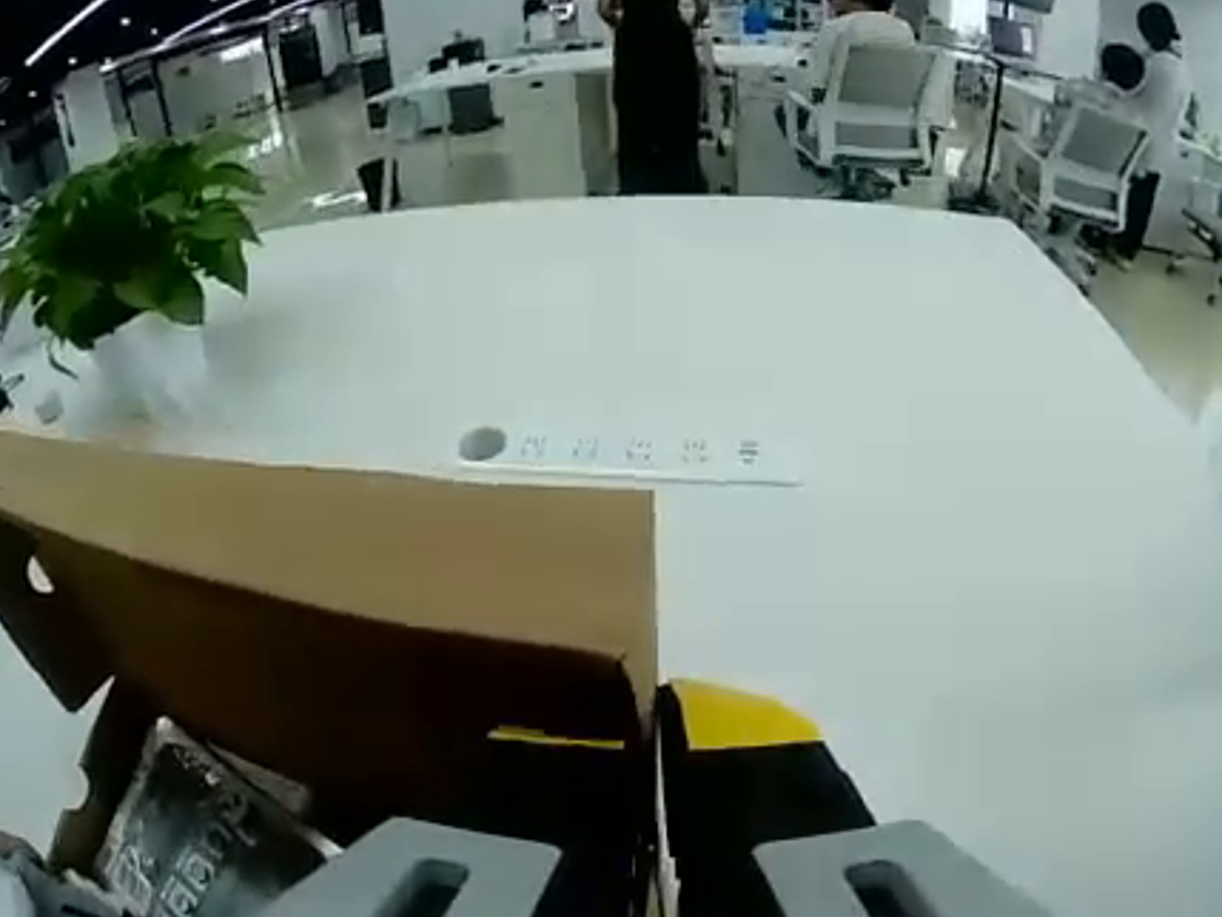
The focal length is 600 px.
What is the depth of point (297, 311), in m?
0.70
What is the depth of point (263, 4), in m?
3.99
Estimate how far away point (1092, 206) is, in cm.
196.9
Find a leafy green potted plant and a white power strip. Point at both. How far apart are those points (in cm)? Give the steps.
Leafy green potted plant: at (163, 215), depth ≈ 43.5 cm
White power strip: at (667, 457), depth ≈ 45.3 cm
Gap in the image plane ≈ 54.5 cm
Depth gap = 45.3 − 43.5 = 1.8 cm
Distance = √(gap in the image plane² + depth gap²) = √(54.5² + 1.8²) = 54.5 cm
